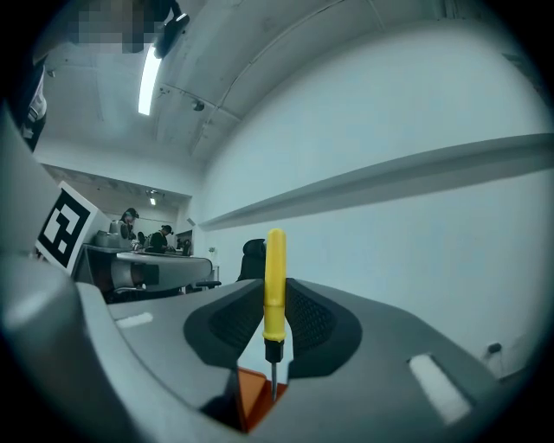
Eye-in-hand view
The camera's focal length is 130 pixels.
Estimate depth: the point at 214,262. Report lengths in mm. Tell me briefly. I'd say 1994 mm.
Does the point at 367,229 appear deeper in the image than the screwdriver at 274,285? Yes
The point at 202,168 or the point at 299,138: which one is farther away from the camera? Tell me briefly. My answer is the point at 202,168.
